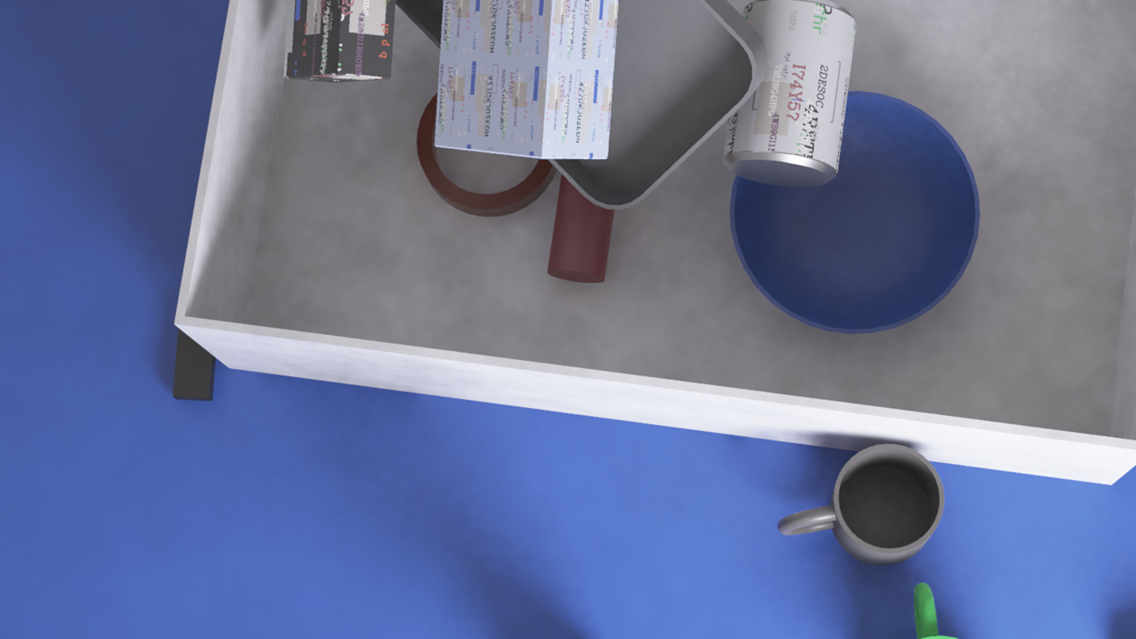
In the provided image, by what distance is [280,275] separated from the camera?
1755 millimetres

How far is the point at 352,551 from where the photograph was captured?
1721 millimetres

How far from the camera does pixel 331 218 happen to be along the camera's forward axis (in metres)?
1.760

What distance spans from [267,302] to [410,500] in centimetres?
17.0

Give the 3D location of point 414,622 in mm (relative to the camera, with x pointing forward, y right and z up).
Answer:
(1709, -103, -203)

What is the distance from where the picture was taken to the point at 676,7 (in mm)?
1622

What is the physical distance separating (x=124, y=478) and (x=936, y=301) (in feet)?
1.841

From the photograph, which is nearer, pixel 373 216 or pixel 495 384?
pixel 495 384

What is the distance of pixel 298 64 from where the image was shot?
165.0 centimetres

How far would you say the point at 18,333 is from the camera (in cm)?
176.4

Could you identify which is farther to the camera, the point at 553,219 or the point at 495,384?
the point at 553,219

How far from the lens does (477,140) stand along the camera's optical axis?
5.161ft

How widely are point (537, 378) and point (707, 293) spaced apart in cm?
19.1

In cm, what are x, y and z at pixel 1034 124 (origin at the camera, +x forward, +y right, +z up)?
(173.7, 31.8, 13.3)

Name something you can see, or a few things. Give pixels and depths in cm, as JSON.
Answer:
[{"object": "cylinder", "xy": [579, 238], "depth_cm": 170.5}, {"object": "can", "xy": [794, 95], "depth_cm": 162.0}]

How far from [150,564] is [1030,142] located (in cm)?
66.2

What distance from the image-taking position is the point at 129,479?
1.740 metres
